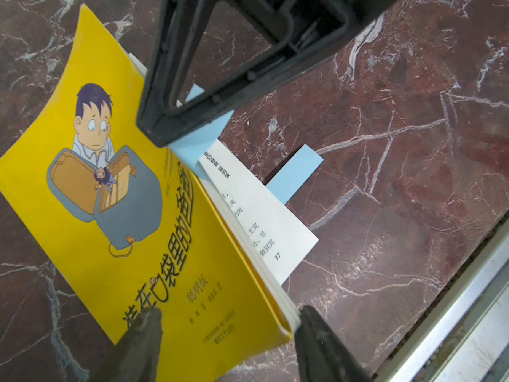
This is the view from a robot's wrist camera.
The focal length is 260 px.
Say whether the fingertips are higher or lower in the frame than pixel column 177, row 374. Higher
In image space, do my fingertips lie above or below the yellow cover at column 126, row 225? Below
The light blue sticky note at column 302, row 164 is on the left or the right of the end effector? Right
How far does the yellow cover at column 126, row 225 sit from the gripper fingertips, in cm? 9.9 cm
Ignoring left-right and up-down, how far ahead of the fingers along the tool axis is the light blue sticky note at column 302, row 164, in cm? 12.9 cm
